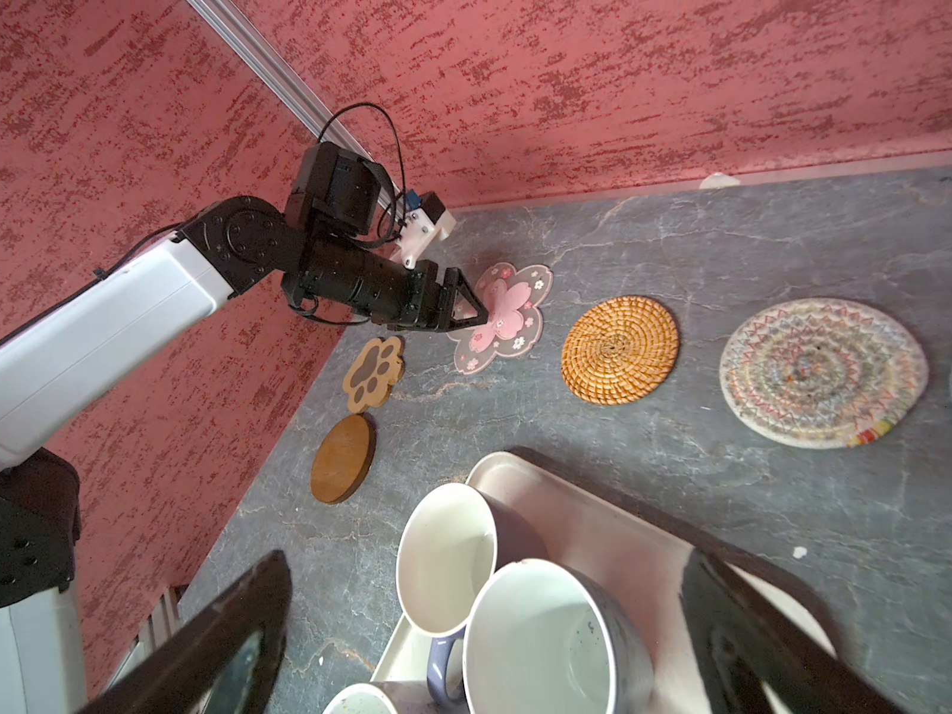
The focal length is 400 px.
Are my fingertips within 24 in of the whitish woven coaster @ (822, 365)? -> Yes
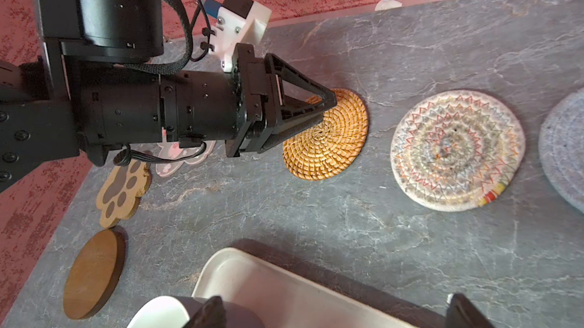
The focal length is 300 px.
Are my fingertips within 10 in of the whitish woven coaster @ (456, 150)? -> Yes
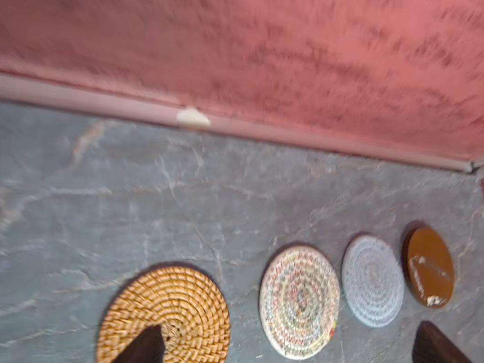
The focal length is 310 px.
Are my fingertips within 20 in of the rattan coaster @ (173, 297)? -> Yes
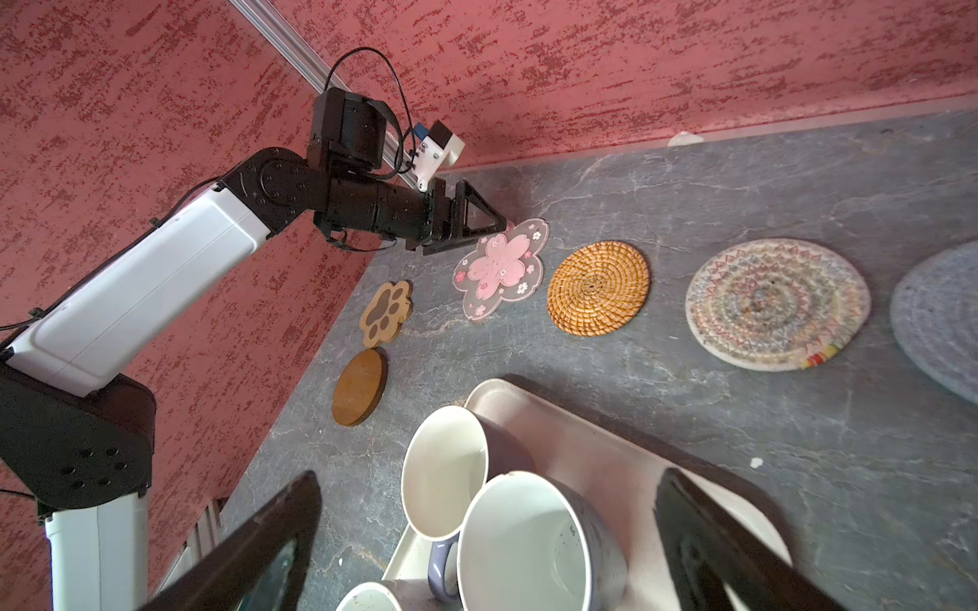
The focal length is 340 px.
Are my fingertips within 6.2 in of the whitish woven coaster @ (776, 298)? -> No
